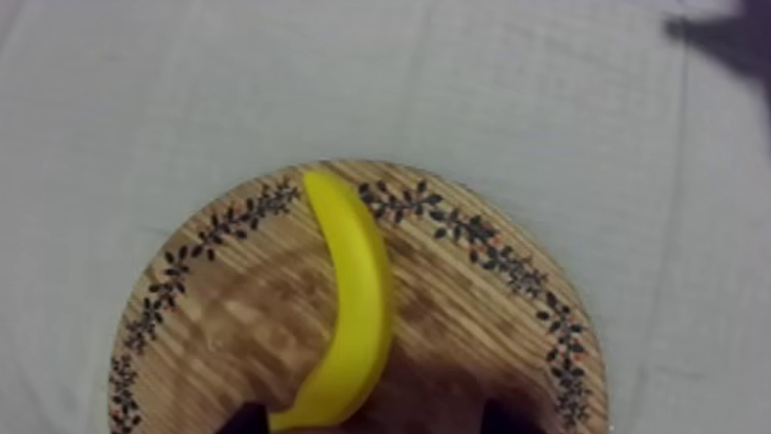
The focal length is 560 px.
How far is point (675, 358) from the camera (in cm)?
31.0
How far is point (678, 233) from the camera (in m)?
0.315
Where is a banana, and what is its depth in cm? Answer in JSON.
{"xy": [339, 382], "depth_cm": 33.1}
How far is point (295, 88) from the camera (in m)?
0.376
